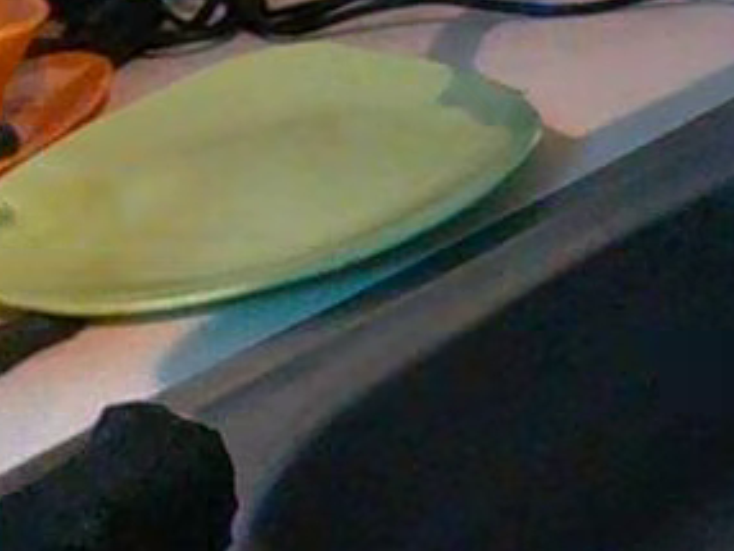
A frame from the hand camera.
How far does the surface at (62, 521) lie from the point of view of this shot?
3.1 inches

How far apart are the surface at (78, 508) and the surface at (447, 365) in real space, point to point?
10.0 inches

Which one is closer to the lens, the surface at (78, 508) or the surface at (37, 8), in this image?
the surface at (78, 508)

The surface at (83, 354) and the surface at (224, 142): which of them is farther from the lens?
the surface at (224, 142)

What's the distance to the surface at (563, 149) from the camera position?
16.3 inches

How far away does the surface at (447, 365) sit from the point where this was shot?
12.9 inches

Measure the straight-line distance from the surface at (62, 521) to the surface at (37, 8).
19.6 inches

